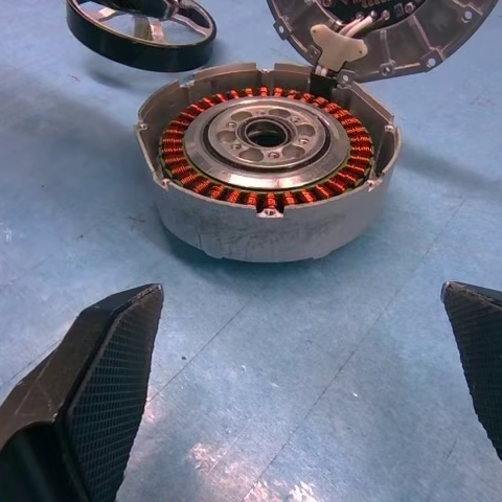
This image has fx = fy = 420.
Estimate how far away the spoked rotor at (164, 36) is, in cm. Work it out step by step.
Real size: about 7.9 cm
Endpoints: (73, 36), (215, 36)
Size in pixels = 215 - 73 = 142 px
Distance from the camera = focal length * real size / size in pixels = 420 * 7.9 / 142 = 23.4 cm
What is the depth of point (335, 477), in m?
0.11
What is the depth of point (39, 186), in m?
0.18
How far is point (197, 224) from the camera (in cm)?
13.1
